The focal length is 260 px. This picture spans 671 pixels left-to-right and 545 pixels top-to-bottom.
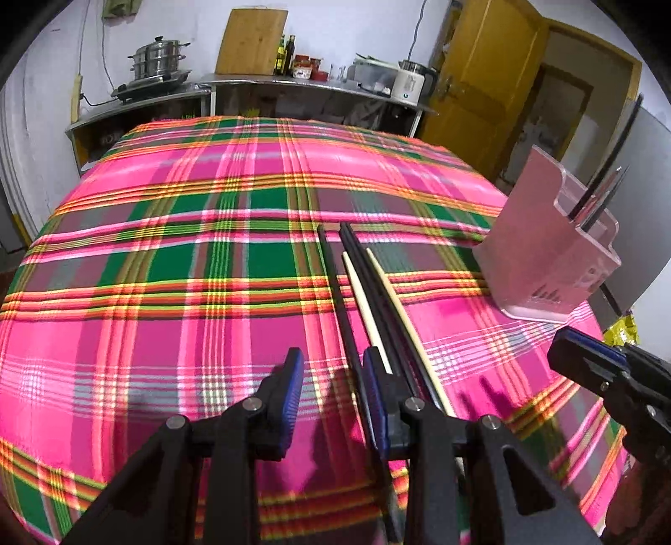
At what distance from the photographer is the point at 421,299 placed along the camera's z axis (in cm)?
18.8

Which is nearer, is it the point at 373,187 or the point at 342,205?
the point at 342,205

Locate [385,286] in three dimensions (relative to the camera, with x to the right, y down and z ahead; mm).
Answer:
(40, -1, 187)

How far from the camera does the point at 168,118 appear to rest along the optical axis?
30.80 inches

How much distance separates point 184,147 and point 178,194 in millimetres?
144

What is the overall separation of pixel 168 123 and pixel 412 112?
1227 mm

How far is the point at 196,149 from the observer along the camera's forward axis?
0.284 m

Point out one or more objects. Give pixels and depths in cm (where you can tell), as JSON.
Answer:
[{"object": "plaid tablecloth", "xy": [168, 260], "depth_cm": 16.3}, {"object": "steel counter", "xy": [294, 82], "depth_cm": 82.4}, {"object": "yellow door", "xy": [482, 76]}, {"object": "pink divided utensil holder", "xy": [541, 252], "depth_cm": 15.8}]

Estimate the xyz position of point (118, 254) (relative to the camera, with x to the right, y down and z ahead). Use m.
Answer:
(-0.171, -0.027, 0.155)

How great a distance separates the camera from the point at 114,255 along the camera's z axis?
153 mm

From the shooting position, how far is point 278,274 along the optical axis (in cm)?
17.7

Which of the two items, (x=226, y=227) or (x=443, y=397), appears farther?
(x=226, y=227)

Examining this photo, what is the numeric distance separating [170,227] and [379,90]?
1.385 m

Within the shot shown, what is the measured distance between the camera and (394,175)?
1.049 feet

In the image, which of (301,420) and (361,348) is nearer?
(301,420)

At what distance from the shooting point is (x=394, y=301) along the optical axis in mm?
180

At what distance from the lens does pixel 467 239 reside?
10.48 inches

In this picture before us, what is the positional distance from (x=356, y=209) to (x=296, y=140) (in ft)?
0.633
